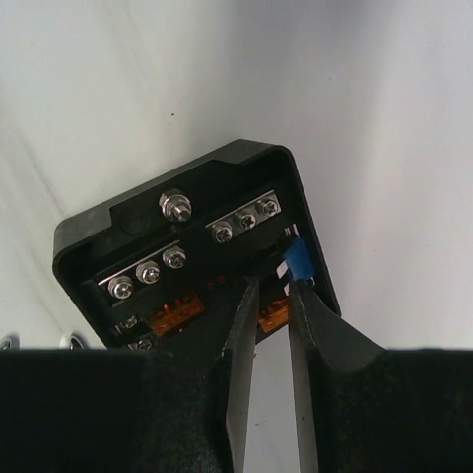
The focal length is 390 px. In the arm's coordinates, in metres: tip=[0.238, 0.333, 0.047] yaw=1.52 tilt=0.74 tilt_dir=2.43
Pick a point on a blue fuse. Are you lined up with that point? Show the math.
Blue fuse: at (298, 260)
Spot straight below the gripper: (265, 285)
Error right in the picture ≈ 0.011 m
Error up in the picture ≈ 0.011 m
Picture right, in the arm's axes = (cos(yaw), sin(yaw)) = (cos(1.52), sin(1.52)) = (0.051, 0.999)
Picture up, in the arm's axes = (-sin(yaw), cos(yaw)) = (-0.999, 0.051)
Move = error right × picture right + error up × picture up = 0.011 × (0.051, 0.999) + 0.011 × (-0.999, 0.051) = (-0.010, 0.012) m
Target = tip + move = (0.238, 0.333) + (-0.010, 0.012) = (0.228, 0.345) m
Length of the move = √((-0.010)² + 0.012²) = 0.016 m
Lined up (within 0.02 m)? 0.016 < 0.02, so yes
